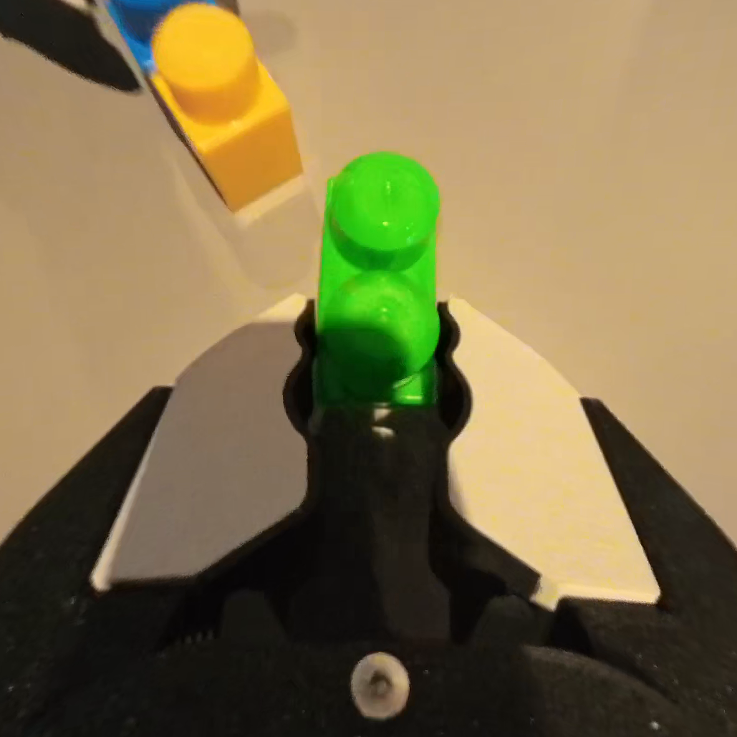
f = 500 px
distance from camera to the yellow block near (224, 105)?
[A] 5.5 inches
[B] 3.0 inches
A
Is distance camera to the green two-stud block near (380, 286) smaller than 10 inches?
[A] Yes
[B] No
A
What depth would a depth sensor at the camera report for point (519, 298)?
[A] 7.0 inches
[B] 29.2 inches
[C] 18.2 inches
[D] 11.3 inches
A
